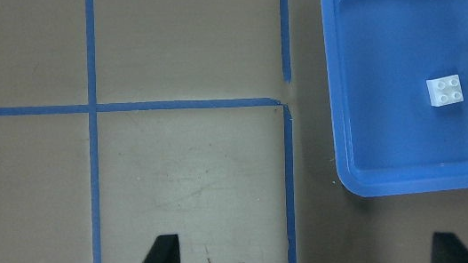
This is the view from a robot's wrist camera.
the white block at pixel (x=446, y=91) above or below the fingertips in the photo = above
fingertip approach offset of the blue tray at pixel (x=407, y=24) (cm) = 36.2
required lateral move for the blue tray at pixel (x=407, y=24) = right
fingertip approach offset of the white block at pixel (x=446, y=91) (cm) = 33.3
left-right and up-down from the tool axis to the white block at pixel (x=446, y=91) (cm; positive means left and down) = -18.7, -2.0
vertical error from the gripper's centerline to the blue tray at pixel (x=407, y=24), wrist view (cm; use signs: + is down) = -9.9
